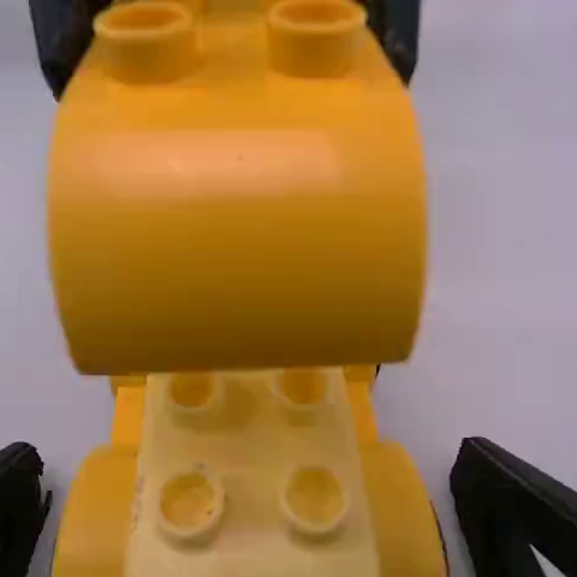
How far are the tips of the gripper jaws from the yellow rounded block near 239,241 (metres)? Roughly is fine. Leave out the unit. 0.07
